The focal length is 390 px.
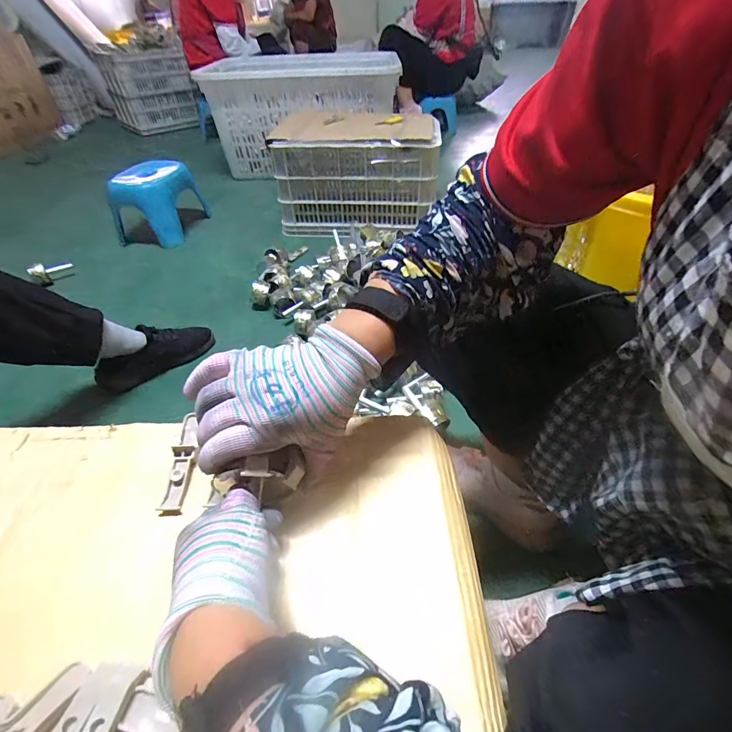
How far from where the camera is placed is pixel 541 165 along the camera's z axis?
26.5cm

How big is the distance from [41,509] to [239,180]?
1710mm

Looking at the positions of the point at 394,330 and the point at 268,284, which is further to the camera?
the point at 268,284

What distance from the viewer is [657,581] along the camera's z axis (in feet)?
0.936

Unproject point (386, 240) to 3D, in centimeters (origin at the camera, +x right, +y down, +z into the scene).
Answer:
(5.8, -35.7, 110.4)

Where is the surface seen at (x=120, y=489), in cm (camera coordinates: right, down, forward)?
(-21.8, 11.0, 34.5)

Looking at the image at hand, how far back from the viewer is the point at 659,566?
0.299 meters

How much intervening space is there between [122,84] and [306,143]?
1.696 metres

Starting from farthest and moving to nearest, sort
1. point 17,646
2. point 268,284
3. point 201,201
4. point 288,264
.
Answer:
1. point 201,201
2. point 288,264
3. point 268,284
4. point 17,646

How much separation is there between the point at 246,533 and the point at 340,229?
117.7 cm

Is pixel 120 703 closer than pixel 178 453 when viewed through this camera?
Yes

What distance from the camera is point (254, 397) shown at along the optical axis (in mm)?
268

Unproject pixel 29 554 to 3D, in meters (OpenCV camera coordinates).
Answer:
(-0.268, 0.150, 0.309)

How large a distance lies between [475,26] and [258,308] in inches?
84.79

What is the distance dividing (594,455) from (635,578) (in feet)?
0.422

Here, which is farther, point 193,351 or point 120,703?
point 193,351

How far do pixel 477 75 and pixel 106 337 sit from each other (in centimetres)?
255.9

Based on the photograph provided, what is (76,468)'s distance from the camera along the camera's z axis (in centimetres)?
36.2

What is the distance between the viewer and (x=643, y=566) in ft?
1.008

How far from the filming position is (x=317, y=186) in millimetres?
1219

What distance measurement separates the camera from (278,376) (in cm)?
27.7

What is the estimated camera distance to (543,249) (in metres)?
0.331

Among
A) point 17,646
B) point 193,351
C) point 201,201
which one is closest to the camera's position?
point 17,646
